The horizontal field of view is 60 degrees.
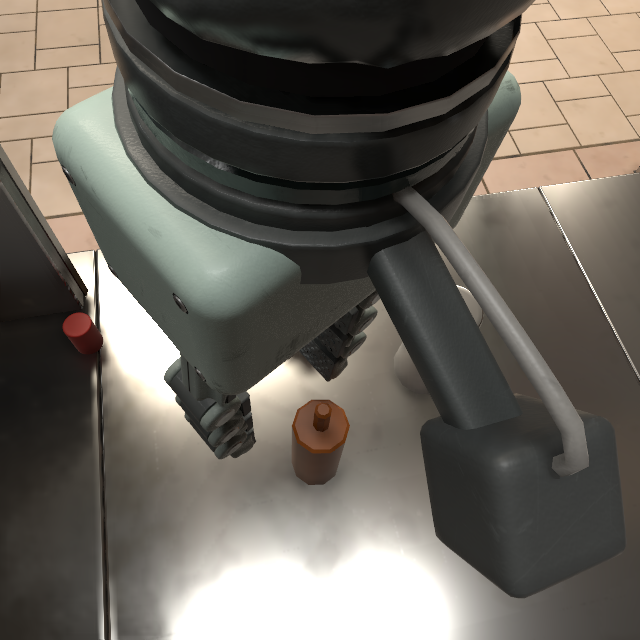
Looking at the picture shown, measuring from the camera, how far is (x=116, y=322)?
36.6cm

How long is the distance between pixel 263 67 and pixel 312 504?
28.3 centimetres

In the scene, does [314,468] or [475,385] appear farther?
[314,468]

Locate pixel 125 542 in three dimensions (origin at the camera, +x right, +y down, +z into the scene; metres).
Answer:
(-0.106, 0.121, 0.302)

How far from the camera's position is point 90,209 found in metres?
0.11

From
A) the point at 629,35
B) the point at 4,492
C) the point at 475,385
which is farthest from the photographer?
the point at 629,35

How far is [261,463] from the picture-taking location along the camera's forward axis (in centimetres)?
32.6

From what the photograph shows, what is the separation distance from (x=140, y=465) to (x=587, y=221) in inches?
14.27

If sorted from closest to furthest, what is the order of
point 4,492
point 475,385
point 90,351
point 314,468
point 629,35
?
point 475,385
point 314,468
point 4,492
point 90,351
point 629,35

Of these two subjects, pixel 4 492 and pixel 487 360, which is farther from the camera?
pixel 4 492

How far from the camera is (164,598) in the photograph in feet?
0.95

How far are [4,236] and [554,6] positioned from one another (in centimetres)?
239.6

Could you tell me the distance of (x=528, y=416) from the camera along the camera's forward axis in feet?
0.30

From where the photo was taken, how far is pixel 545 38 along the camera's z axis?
2.02 m

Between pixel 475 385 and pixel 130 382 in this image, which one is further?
pixel 130 382

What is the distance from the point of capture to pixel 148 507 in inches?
12.25

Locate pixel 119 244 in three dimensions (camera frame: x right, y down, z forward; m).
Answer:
(-0.038, -0.014, 0.104)

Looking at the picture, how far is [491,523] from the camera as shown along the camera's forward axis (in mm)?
83

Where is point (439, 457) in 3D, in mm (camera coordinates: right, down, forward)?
(20, 23, 94)

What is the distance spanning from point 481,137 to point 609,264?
35.5 cm

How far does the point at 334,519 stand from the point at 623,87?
6.899 ft

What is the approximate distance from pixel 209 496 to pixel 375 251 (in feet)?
0.85

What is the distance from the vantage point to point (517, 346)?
7.6 cm
